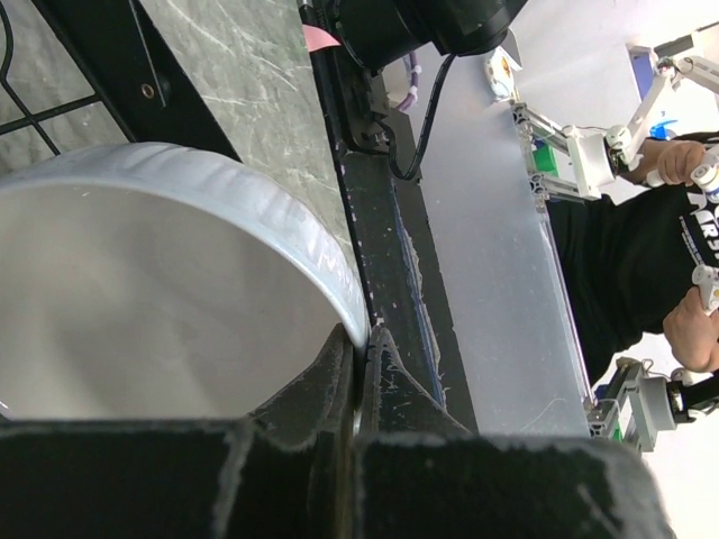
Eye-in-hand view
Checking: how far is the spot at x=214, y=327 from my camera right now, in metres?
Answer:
roughly 0.169 metres
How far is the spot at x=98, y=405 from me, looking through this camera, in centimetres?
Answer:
roughly 16.8 centimetres
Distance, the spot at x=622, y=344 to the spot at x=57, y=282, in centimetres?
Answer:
roughly 119.4 centimetres
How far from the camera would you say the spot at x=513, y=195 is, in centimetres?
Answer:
roughly 69.9 centimetres
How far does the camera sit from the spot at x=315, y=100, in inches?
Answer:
roughly 14.5 inches
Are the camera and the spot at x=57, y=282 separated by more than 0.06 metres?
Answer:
yes
